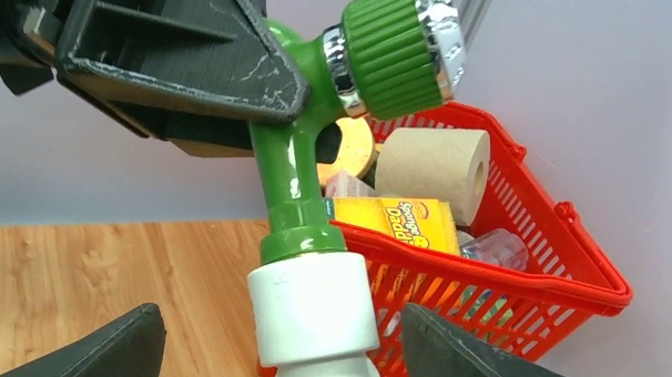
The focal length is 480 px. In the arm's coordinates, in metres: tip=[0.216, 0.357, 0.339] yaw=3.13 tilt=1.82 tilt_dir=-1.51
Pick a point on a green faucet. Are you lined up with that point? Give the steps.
Green faucet: pixel (380, 64)
Where the gripper would land if lowered vertically: (267, 318)
Error right in the picture ≈ 0.015 m
Error up in the picture ≈ 0.032 m
Picture right, in the arm's axes = (cos(yaw), sin(yaw)) = (cos(3.13), sin(3.13)) = (-1.000, 0.012)
Picture up, in the arm's axes = (-sin(yaw), cos(yaw)) = (-0.012, -1.000)
Move = error right × picture right + error up × picture up = 0.015 × (-1.000, 0.012) + 0.032 × (-0.012, -1.000) = (-0.015, -0.032) m
Target = tip + move = (0.216, 0.357) + (-0.015, -0.032) = (0.201, 0.325) m
Length of the move = √((-0.015)² + (-0.032)²) = 0.035 m
Lined up (within 0.02 m)? 0.035 ≥ 0.02, so no
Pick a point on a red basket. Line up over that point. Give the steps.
Red basket: pixel (521, 311)
Where the gripper would land if lowered vertically: (267, 318)
Error right in the picture ≈ 0.252 m
Error up in the picture ≈ 0.210 m
Picture right, in the arm's axes = (cos(yaw), sin(yaw)) = (cos(3.13), sin(3.13)) = (-1.000, 0.012)
Picture up, in the arm's axes = (-sin(yaw), cos(yaw)) = (-0.012, -1.000)
Move = error right × picture right + error up × picture up = 0.252 × (-1.000, 0.012) + 0.210 × (-0.012, -1.000) = (-0.255, -0.207) m
Target = tip + move = (0.216, 0.357) + (-0.255, -0.207) = (-0.039, 0.150) m
Length of the move = √((-0.255)² + (-0.207)²) = 0.328 m
Lined up before moving (within 0.02 m)? 0.328 ≥ 0.02, so no
